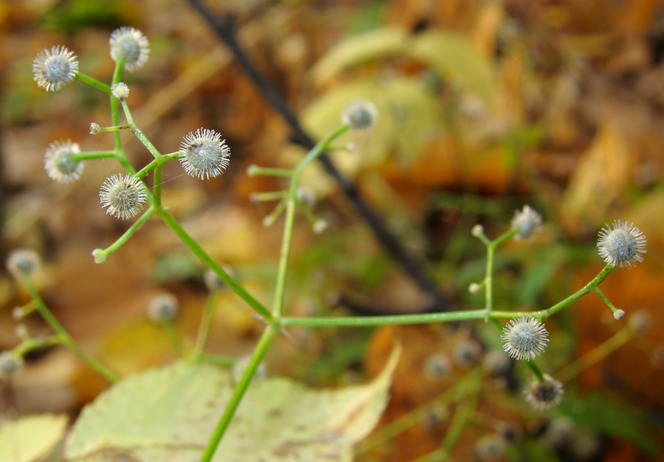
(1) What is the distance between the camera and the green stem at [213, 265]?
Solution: approximately 6.2 centimeters
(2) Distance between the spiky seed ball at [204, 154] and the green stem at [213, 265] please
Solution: approximately 1.0 centimeters
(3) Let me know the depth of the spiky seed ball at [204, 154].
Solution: approximately 5.5 centimeters
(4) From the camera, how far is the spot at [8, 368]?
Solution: approximately 7.7 centimeters
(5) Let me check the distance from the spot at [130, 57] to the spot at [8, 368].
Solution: approximately 3.0 centimeters
